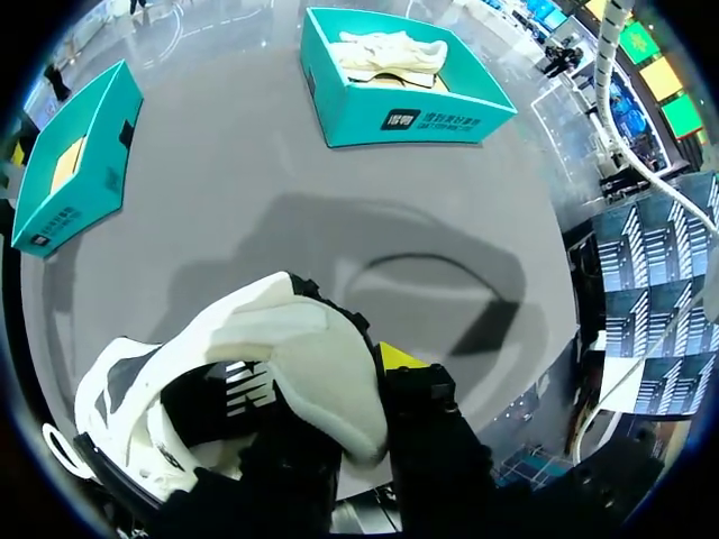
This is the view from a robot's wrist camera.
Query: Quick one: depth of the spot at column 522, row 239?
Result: 468 mm
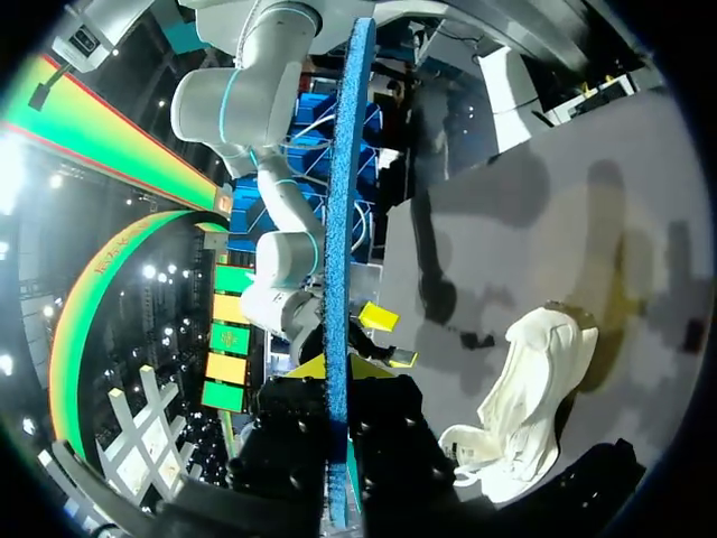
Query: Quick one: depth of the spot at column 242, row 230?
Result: 2034 mm
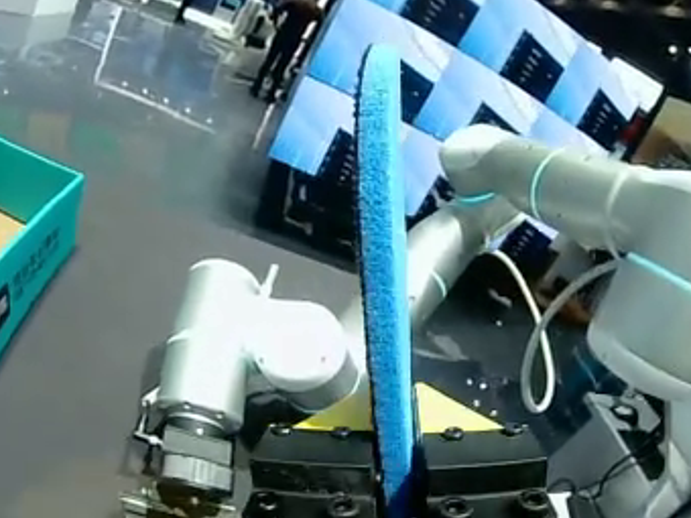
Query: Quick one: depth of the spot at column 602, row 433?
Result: 975 mm
